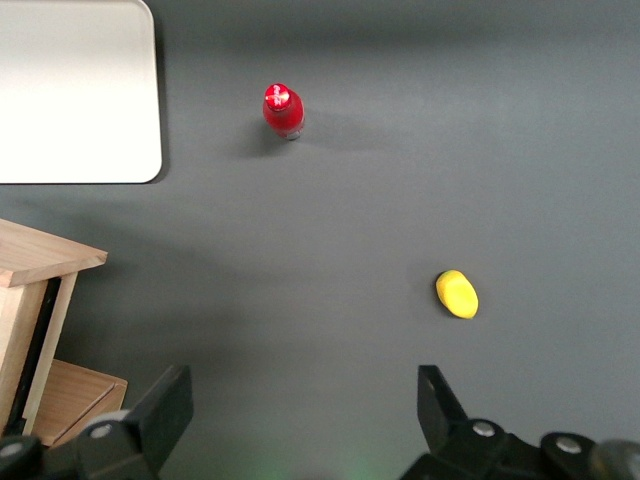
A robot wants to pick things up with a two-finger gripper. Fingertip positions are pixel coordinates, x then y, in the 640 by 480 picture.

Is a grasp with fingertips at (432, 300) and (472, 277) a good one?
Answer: Yes

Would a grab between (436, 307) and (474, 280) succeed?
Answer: Yes

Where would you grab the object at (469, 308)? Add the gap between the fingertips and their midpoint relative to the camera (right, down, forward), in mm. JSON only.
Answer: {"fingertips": [[435, 303], [473, 283]], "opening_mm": 71, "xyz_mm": [213, 87, 631]}

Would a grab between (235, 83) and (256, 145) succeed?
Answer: No

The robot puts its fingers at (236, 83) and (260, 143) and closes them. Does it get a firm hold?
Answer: No

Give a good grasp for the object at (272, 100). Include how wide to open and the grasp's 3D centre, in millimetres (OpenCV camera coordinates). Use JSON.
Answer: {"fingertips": [[252, 106], [308, 102]], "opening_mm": 64, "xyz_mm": [-51, -156, 443]}

